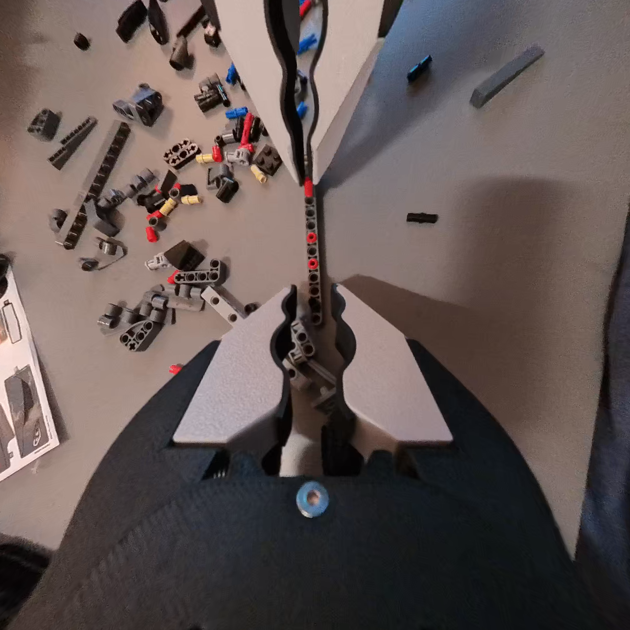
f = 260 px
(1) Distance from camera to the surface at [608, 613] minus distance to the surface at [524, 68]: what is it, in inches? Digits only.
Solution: -1.5
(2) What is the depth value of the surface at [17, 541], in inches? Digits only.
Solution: 6.6
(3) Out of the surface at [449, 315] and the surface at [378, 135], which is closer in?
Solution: surface at [449, 315]
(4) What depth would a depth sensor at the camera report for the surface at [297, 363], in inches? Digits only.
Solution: 5.9
